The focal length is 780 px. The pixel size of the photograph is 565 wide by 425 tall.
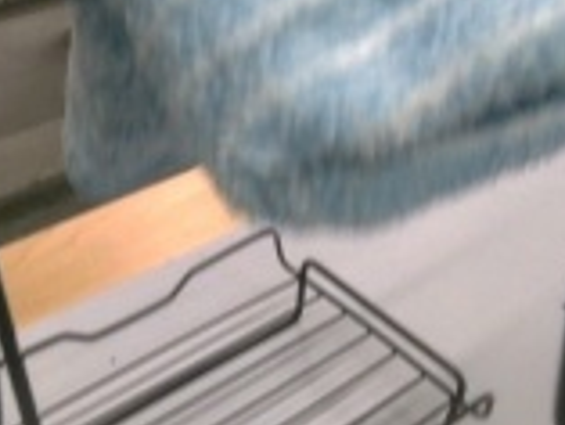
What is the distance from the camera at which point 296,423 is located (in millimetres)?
389

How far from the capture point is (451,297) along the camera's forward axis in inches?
18.74

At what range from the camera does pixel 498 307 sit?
1.546 feet

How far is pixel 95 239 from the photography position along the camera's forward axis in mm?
523

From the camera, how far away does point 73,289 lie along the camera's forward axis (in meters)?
0.48

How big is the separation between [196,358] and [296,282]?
87mm

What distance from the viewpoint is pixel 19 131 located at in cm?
172.8

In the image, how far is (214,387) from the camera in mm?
403

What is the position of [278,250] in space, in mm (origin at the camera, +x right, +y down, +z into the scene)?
(-4, 24, 492)

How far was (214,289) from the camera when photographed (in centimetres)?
46.3

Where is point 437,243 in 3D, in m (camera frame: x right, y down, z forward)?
(0.097, 0.020, 0.516)

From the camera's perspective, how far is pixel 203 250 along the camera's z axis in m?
0.49

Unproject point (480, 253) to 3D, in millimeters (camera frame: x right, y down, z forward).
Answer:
(123, 27, 510)
